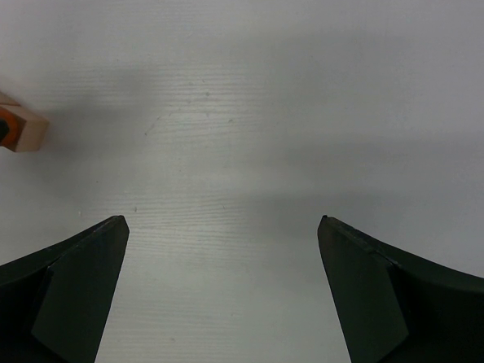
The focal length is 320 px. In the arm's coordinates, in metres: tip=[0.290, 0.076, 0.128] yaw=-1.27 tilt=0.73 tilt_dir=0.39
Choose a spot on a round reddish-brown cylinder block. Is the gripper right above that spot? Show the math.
Round reddish-brown cylinder block: at (12, 123)
Spot straight below the gripper: (235, 183)
Gap right in the image ≈ -0.171 m
Gap up in the image ≈ 0.053 m
Image right, in the arm's axes = (cos(yaw), sin(yaw)) = (cos(-1.27), sin(-1.27)) = (0.296, -0.955)
Image up, in the arm's axes = (-sin(yaw), cos(yaw)) = (0.955, 0.296)
Move = gap right * image right + gap up * image up = -0.171 * (0.296, -0.955) + 0.053 * (0.955, 0.296) = (0.000, 0.179) m
New position = tip + move = (0.290, 0.076) + (0.000, 0.179) = (0.290, 0.255) m
Distance to move = sqrt(0.000^2 + 0.179^2) = 0.179 m
Lined up (within 0.02 m)? 0.179 >= 0.02, so no
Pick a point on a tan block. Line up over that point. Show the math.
Tan block: at (33, 124)
Spot straight below the gripper: (235, 183)
Gap right in the image ≈ -0.168 m
Gap up in the image ≈ 0.053 m
Image right, in the arm's axes = (cos(yaw), sin(yaw)) = (cos(-1.27), sin(-1.27)) = (0.296, -0.955)
Image up, in the arm's axes = (-sin(yaw), cos(yaw)) = (0.955, 0.296)
Move = gap right * image right + gap up * image up = -0.168 * (0.296, -0.955) + 0.053 * (0.955, 0.296) = (0.001, 0.176) m
New position = tip + move = (0.290, 0.076) + (0.001, 0.176) = (0.291, 0.252) m
Distance to move = sqrt(0.001^2 + 0.176^2) = 0.176 m
Lined up before the move (within 0.02 m)? 0.176 >= 0.02, so no
